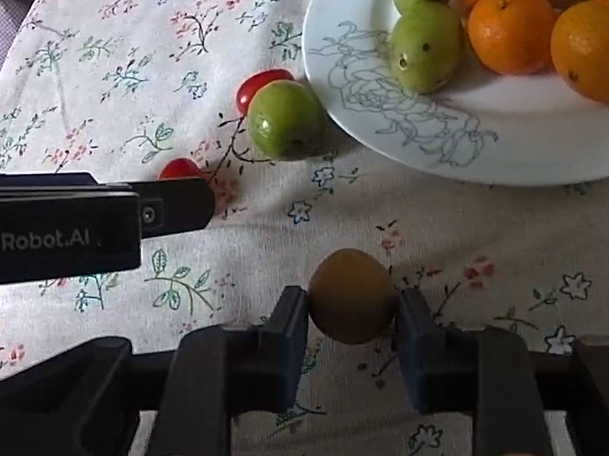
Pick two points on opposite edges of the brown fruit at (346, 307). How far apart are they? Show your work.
True size ≈ 2.4 cm
Edge pixels: (331, 338), (372, 255)
Size in the image = √((372 − 331)² + (338 − 255)²) = 93 px
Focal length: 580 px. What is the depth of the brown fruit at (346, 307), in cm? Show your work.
Depth = focal length × true size / size in the image = 580 × 2.4 / 93 = 15.0 cm
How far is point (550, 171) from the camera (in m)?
0.172
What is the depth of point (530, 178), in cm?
17.2
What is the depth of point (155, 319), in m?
0.212
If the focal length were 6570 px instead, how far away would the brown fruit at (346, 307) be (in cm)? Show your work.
Depth = focal length × true size / size in the image = 6570 × 2.4 / 93 = 169.5 cm
